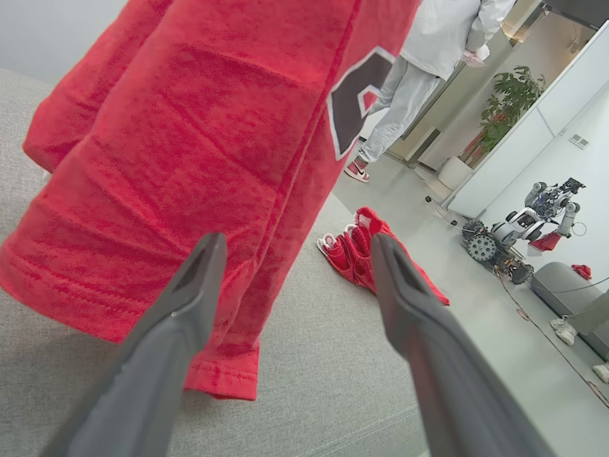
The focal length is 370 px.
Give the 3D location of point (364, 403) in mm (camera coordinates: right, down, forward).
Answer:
(57, 169, 353)

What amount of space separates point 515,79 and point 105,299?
15.670ft

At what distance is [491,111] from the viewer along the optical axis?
423.9cm

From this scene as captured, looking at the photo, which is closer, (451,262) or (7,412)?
(7,412)

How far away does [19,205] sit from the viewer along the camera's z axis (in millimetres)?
263

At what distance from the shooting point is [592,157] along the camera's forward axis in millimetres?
2898

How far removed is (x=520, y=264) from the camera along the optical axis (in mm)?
2744

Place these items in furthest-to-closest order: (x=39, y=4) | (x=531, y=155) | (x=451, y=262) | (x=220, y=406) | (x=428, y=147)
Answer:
(x=428, y=147) → (x=531, y=155) → (x=451, y=262) → (x=39, y=4) → (x=220, y=406)

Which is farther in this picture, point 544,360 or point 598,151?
point 598,151

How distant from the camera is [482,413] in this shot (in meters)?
0.065

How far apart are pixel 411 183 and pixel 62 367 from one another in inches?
145.97

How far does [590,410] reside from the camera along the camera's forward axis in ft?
6.185

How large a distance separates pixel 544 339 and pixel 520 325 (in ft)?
0.599

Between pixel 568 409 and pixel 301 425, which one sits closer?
pixel 301 425

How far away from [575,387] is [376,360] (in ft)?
7.385

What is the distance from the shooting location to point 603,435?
1.752m

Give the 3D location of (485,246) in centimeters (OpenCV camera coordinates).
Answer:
(134.1, 13.3, 277.7)

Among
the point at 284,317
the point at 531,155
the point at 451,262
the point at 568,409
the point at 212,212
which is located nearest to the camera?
the point at 212,212

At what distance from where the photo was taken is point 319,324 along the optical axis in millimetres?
372

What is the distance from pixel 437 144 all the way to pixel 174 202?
453.2 cm

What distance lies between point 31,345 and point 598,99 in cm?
387.7

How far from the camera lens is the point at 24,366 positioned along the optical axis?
20.1cm

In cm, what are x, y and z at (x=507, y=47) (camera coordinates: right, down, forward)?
(207.9, -185.7, 377.8)
